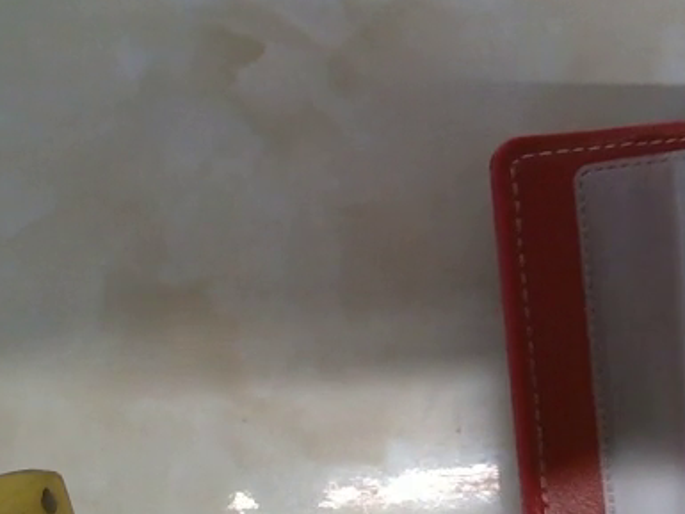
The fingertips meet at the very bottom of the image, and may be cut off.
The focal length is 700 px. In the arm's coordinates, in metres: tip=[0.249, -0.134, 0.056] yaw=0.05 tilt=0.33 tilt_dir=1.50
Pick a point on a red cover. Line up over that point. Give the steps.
Red cover: pixel (536, 169)
Going straight down, the gripper lands at: (410, 397)
Offset right in the image ≈ 0.023 m
Offset up in the image ≈ 0.045 m
Image right, in the arm's axes = (cos(yaw), sin(yaw)) = (cos(0.05), sin(0.05)) = (0.999, 0.050)
Image up, in the arm's axes = (-sin(yaw), cos(yaw)) = (-0.050, 0.999)
Move = offset right × image right + offset up × image up = 0.023 × (0.999, 0.050) + 0.045 × (-0.050, 0.999) = (0.021, 0.046) m
Target = tip + move = (0.249, -0.134) + (0.021, 0.046) = (0.270, -0.088) m
Distance to move = √(0.021² + 0.046²) = 0.051 m
Lined up before moving (within 0.02 m)? 0.051 ≥ 0.02, so no
